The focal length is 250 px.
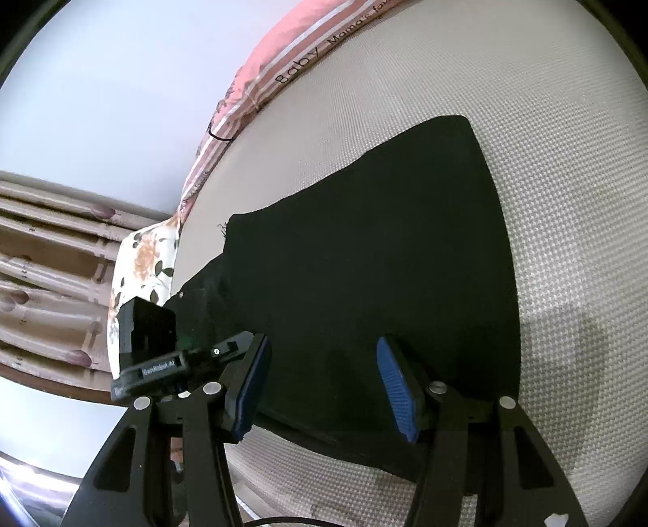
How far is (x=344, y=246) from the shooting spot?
0.161 m

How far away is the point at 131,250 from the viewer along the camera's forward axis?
0.713m

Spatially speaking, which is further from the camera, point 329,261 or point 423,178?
point 329,261

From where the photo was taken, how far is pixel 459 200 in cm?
11.2

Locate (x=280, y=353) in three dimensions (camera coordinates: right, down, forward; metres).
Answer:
(-0.033, 0.059, 0.184)

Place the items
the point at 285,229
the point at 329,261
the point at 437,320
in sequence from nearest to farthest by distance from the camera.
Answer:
1. the point at 437,320
2. the point at 329,261
3. the point at 285,229

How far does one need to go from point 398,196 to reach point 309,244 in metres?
0.077

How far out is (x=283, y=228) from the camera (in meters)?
0.213

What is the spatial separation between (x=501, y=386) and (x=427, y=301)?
56 mm

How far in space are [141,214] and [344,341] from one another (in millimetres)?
1240

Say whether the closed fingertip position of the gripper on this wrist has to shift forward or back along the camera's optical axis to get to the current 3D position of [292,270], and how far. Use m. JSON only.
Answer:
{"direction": "forward", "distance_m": 0.065}

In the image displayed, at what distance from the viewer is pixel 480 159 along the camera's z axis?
105 mm

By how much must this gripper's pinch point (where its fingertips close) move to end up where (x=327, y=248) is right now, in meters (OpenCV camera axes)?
(0.002, -0.056, 0.043)

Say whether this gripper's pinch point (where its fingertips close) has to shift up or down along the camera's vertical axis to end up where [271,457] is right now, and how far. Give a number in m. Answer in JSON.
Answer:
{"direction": "down", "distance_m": 0.129}

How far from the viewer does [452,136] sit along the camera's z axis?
0.382 feet

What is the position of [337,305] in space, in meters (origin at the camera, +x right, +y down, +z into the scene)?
(0.009, 0.018, 0.153)

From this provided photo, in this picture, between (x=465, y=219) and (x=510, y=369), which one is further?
(x=465, y=219)

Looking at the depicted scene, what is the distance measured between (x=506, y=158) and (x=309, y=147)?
19.4 centimetres

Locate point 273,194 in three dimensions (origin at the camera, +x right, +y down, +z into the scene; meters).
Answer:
(-0.057, -0.092, 0.271)

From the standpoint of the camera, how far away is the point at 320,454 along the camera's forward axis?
148 mm

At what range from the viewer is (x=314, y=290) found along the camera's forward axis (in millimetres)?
170

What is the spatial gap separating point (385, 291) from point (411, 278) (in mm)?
16

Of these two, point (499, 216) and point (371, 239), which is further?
point (371, 239)

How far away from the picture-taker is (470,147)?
109mm

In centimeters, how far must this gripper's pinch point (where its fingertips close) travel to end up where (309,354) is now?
3.7

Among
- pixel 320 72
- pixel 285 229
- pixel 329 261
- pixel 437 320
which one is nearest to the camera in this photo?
pixel 437 320

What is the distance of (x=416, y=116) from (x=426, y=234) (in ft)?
0.327
